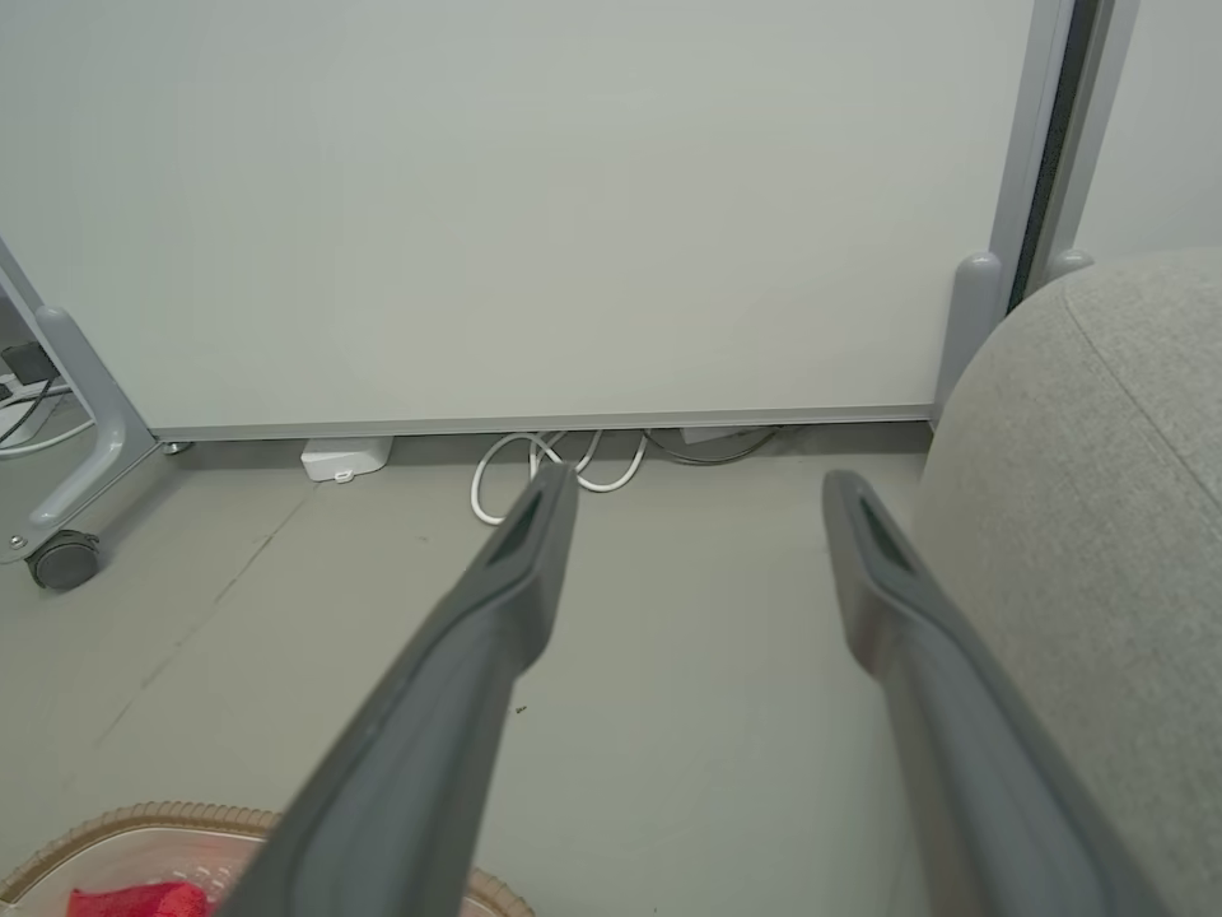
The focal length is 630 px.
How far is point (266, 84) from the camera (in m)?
0.498
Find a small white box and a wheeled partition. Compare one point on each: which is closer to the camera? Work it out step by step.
Small white box: at (346, 456), depth ≈ 75.4 cm
Wheeled partition: at (467, 190), depth ≈ 54.6 cm
Comparison: 54.6 < 75.4
Answer: wheeled partition
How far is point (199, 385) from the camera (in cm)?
69.4
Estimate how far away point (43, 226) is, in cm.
58.5
